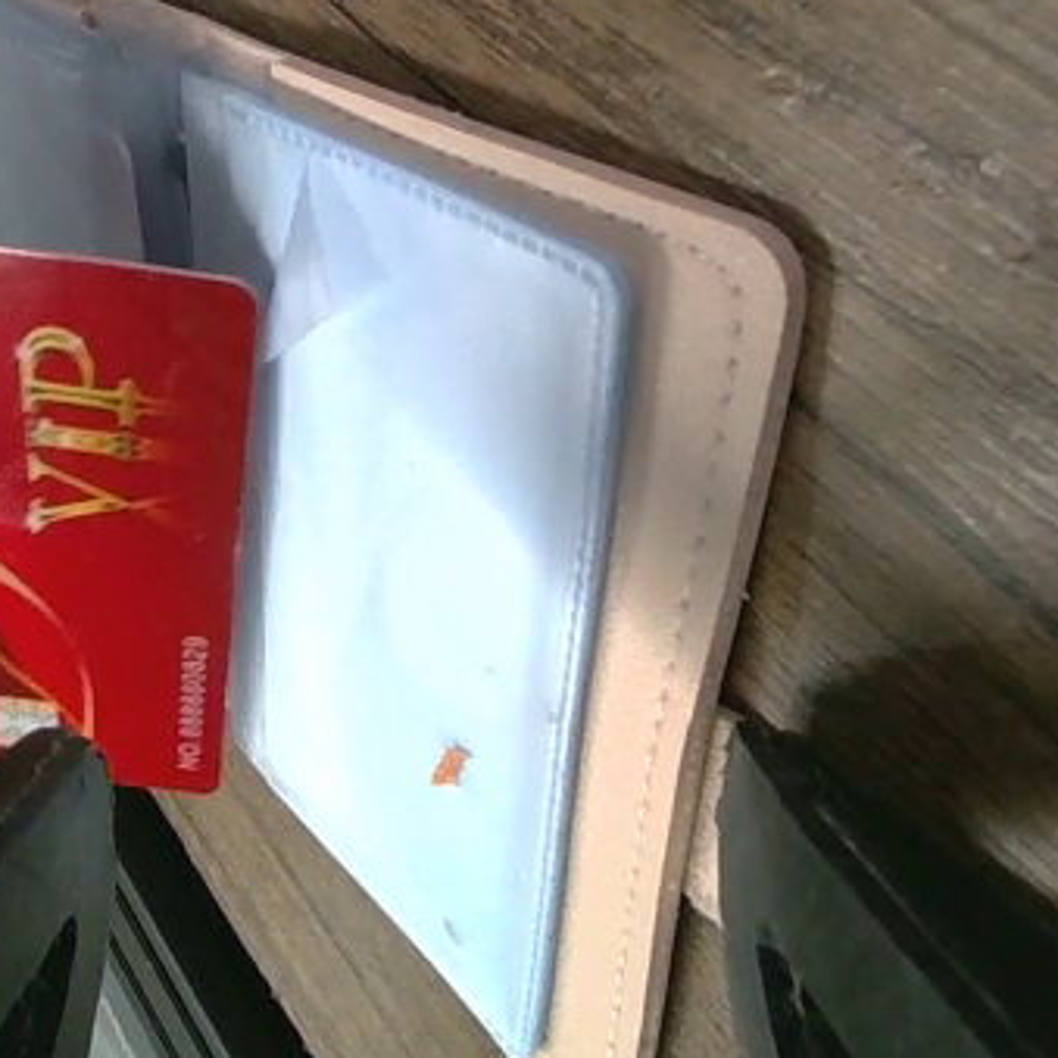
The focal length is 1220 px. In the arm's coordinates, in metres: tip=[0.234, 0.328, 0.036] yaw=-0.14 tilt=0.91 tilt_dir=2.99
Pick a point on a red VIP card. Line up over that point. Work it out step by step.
Red VIP card: pixel (76, 391)
Where the gripper would land: (580, 709)
Gap right in the picture ≈ -0.060 m
Gap up in the picture ≈ 0.014 m
Picture right, in the arm's axes = (cos(yaw), sin(yaw)) = (cos(-0.14), sin(-0.14)) = (0.990, -0.140)
Picture up, in the arm's axes = (-sin(yaw), cos(yaw)) = (0.140, 0.990)
Move = gap right · picture right + gap up · picture up = -0.060 · (0.990, -0.140) + 0.014 · (0.140, 0.990) = (-0.057, 0.022) m
Target = tip + move = (0.234, 0.328) + (-0.057, 0.022) = (0.177, 0.350) m
Distance to move = √((-0.057)² + 0.022²) = 0.061 m
Lined up already (within 0.02 m)? 0.061 ≥ 0.02, so no
